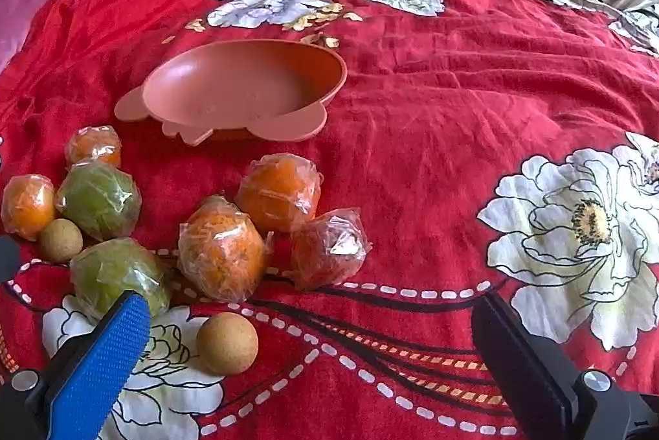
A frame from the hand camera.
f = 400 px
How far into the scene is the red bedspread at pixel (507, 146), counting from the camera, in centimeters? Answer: 21.5 cm
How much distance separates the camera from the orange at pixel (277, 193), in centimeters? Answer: 18.7 cm
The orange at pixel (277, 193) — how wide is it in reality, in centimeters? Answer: 3.9 cm
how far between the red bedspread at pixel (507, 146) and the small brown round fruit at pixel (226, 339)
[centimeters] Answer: 18.5 cm
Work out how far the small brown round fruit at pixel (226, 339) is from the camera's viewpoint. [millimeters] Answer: 145 mm
